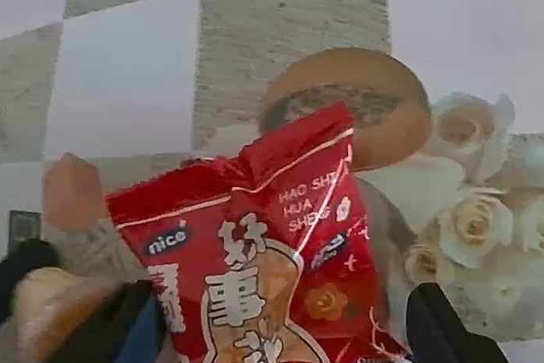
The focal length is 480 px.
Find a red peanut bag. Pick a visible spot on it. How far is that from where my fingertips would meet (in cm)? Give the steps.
Where the fingertips would meet: at (286, 294), depth ≈ 12.9 cm
Red peanut bag: at (255, 251), depth ≈ 10.9 cm
Forward = object depth − fingertip depth = 10.9 − 12.9 = -2.0 cm
Right of the fingertips ≈ -0.7 cm
Down from the fingertips ≈ -1.6 cm
Total distance = √(forward² + right² + down²) = √((-2.0)² + (-0.7)² + (-1.6)²) = 2.7 cm
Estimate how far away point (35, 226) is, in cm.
17.1
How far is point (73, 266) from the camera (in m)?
0.163
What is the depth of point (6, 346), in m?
0.167
